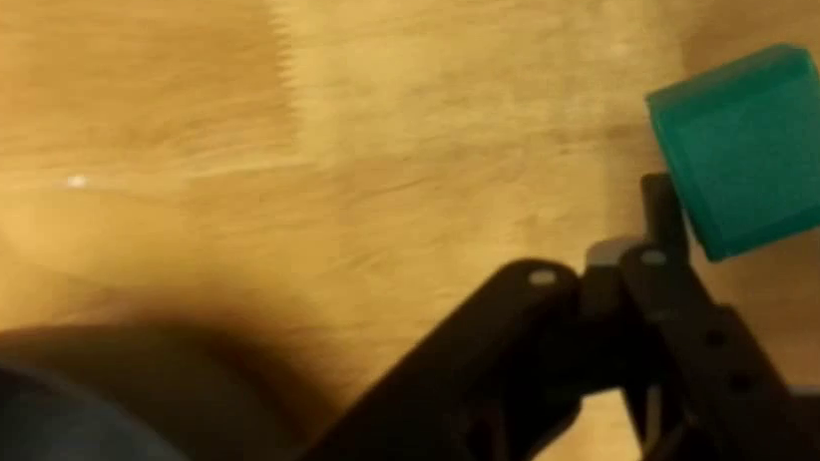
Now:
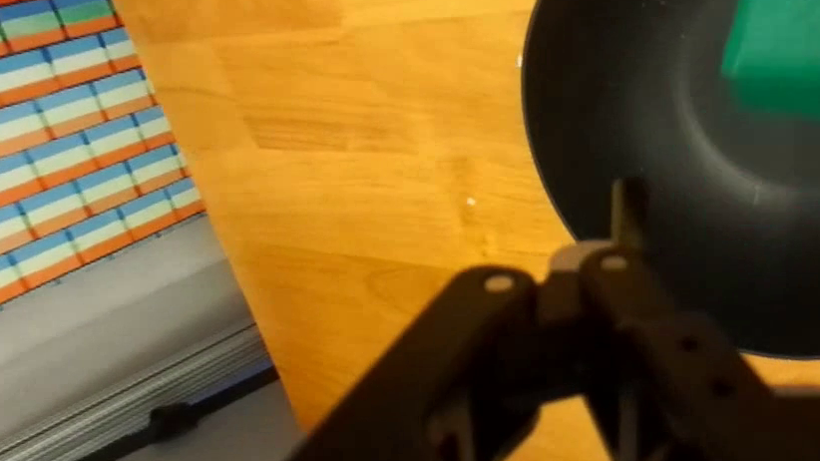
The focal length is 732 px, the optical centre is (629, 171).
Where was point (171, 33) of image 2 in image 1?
out of view
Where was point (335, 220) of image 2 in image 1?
out of view
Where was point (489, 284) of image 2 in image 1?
on the gripper
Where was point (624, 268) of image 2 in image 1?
on the gripper
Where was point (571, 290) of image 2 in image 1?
on the gripper
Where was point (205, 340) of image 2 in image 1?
out of view
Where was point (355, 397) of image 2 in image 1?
on the gripper
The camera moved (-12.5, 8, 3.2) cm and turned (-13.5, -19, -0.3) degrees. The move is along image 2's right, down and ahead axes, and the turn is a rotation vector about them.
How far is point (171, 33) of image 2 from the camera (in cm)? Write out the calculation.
In image 1: out of view, so can't triangulate
Depth by eye ≈ 49.2 cm
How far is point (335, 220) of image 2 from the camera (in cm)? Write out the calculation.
In image 1: out of view, so can't triangulate
Depth by eye ≈ 49.0 cm
